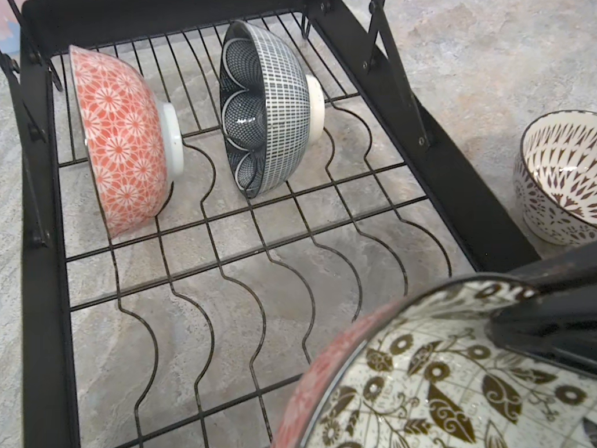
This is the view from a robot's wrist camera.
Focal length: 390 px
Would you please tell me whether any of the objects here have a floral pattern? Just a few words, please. Yes, some do.
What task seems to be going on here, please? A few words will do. Placing bowls in a dish rack
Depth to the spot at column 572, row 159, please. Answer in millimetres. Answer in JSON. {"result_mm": 342}
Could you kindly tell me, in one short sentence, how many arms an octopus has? An octopus has eight arms.
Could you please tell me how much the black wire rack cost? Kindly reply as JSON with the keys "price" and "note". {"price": null, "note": "The price can't be told from the photo."}
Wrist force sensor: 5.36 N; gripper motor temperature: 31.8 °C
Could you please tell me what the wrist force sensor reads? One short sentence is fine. The wrist force sensor reads 5.36 N.
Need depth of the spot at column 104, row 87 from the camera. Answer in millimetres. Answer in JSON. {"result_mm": 220}
